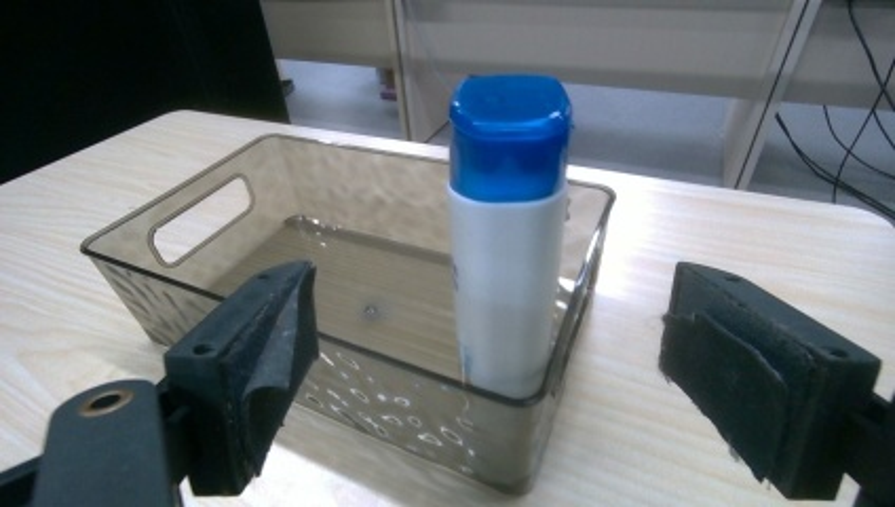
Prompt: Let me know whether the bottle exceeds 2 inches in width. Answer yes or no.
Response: No

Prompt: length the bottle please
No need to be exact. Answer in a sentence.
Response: The length of the bottle is about 4 inches.

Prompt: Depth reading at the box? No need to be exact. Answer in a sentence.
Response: The estimated depth of the box from the camera is 14 inches.

